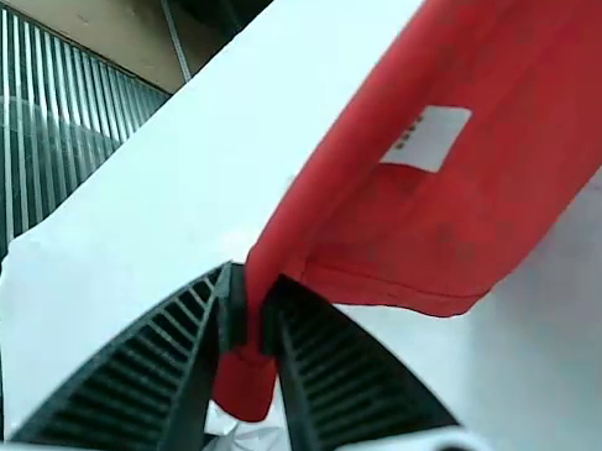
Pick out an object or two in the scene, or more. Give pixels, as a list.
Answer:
- white rectangular label (423, 139)

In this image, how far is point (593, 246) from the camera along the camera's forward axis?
0.994ft

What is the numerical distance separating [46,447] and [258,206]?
375 millimetres

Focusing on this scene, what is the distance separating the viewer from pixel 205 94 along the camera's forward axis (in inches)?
21.29

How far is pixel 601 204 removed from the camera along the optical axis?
0.31 metres

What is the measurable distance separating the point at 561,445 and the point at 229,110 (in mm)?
367

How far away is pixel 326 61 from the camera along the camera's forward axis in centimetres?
45.8

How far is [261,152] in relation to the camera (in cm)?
46.9

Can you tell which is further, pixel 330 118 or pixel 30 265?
pixel 30 265

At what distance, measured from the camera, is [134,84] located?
137.1 centimetres

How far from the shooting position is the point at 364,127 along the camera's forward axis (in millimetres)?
109

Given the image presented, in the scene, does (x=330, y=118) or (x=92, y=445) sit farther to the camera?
(x=330, y=118)

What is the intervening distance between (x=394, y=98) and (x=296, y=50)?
40.0 cm

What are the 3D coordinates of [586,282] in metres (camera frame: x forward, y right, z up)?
(0.301, 0.149, -0.029)

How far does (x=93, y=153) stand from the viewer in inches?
42.91

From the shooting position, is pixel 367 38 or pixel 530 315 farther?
pixel 367 38

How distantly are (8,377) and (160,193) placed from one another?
0.865ft

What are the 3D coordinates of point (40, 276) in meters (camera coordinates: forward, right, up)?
(0.613, -0.289, -0.056)
